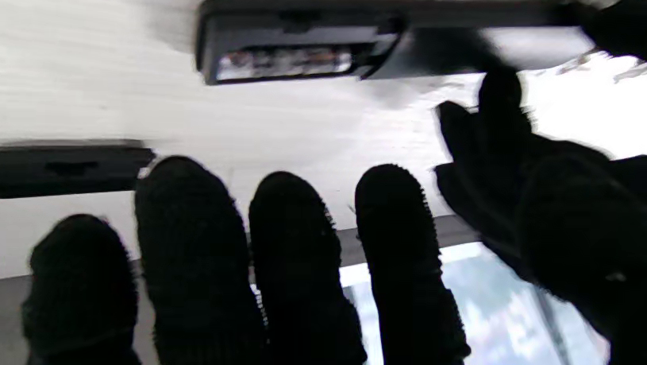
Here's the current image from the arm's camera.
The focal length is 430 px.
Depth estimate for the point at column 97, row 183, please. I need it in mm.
Looks like 201 millimetres.

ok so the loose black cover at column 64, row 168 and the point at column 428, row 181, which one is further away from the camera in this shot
That would be the point at column 428, row 181.

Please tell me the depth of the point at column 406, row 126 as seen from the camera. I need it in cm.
25.6 centimetres from the camera.

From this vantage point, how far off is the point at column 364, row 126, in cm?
I'd say 23.9 centimetres.

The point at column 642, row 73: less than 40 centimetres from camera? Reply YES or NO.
YES.

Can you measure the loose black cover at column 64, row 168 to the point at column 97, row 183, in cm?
It comes to 2.0 centimetres.

